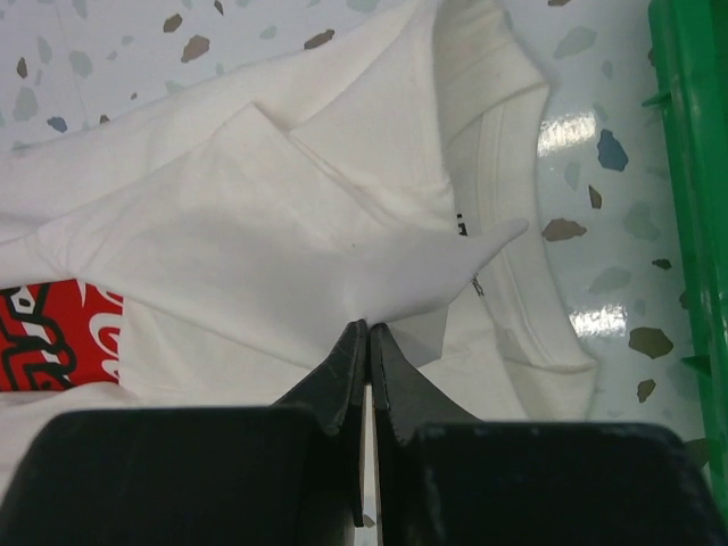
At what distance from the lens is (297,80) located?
237mm

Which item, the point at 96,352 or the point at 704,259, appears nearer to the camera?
the point at 704,259

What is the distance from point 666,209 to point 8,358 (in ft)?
1.446

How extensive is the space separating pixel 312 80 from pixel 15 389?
1.049ft

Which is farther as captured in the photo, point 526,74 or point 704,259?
point 526,74

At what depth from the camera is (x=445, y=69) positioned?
0.232 m

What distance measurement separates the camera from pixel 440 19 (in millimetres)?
225

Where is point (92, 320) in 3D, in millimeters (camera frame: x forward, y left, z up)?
(306, 194, -28)

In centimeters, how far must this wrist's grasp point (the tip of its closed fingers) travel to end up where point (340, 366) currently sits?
4.8

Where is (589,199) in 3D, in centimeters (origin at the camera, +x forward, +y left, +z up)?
(22.6, -11.0, 4.1)

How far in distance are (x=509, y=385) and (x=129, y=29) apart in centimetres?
30.9

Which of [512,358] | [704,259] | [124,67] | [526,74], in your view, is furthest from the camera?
[124,67]

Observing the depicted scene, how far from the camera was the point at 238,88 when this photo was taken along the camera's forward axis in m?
0.246

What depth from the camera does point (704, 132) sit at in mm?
162

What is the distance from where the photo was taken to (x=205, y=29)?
258 mm

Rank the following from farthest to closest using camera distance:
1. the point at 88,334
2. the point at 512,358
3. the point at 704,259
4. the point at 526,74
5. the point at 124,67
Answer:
the point at 88,334, the point at 124,67, the point at 512,358, the point at 526,74, the point at 704,259

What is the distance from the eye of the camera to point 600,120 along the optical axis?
21.9 cm

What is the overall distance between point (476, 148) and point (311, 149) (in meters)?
0.086

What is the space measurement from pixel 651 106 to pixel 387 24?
13.4 centimetres

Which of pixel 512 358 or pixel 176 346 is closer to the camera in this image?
pixel 512 358

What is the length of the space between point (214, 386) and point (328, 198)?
154mm

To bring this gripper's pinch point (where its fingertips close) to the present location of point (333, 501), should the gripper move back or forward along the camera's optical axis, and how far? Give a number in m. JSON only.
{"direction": "back", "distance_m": 0.094}

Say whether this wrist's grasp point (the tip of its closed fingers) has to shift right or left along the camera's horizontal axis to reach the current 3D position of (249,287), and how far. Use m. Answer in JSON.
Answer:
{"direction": "left", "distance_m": 0.065}

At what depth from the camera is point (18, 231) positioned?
0.293m

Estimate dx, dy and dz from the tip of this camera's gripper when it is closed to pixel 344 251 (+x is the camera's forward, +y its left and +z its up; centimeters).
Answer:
(7.1, 1.3, 3.2)

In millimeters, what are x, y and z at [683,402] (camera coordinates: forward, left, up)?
(230, -162, -64)

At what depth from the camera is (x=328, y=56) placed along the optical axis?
0.757 ft
